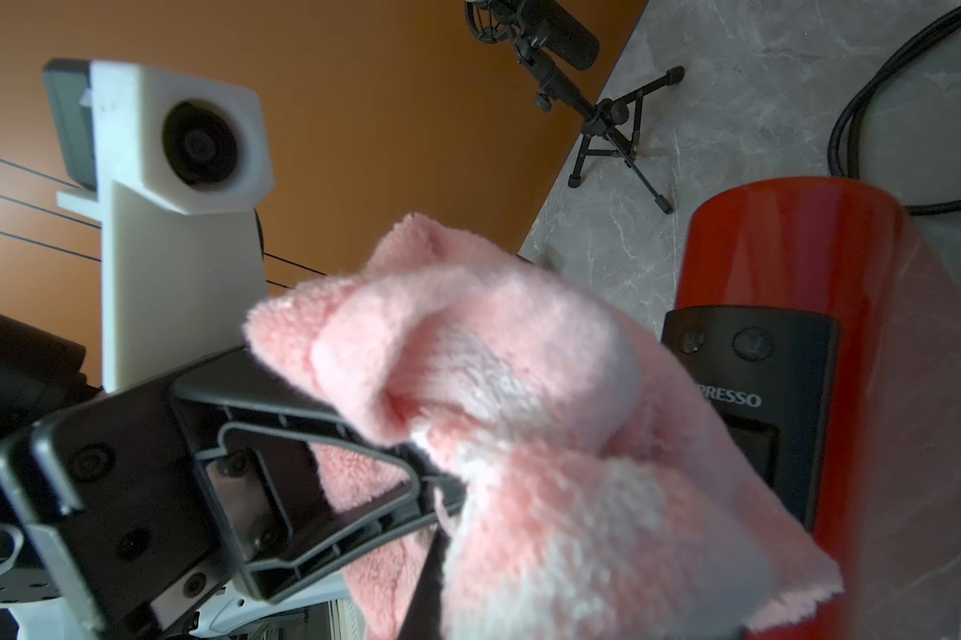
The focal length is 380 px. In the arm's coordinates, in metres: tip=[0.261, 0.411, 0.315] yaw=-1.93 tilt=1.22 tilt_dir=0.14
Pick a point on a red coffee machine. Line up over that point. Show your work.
Red coffee machine: pixel (822, 323)
Spot straight below the gripper: (827, 547)
Error right in the image ≈ 0.068 m
Error up in the image ≈ 0.066 m
Image right, in the arm's axes = (cos(yaw), sin(yaw)) = (cos(-1.93), sin(-1.93)) = (-0.352, -0.936)
Image up, in the arm's axes = (-sin(yaw), cos(yaw)) = (0.936, -0.352)
Move = error right × image right + error up × image up = 0.068 × (-0.352, -0.936) + 0.066 × (0.936, -0.352) = (0.038, -0.087) m
New position = tip + move = (0.261, 0.411) + (0.038, -0.087) = (0.299, 0.324) m
Length of the move = √(0.038² + (-0.087)²) = 0.095 m
Lined up to begin with (within 0.02 m)? 0.095 ≥ 0.02, so no
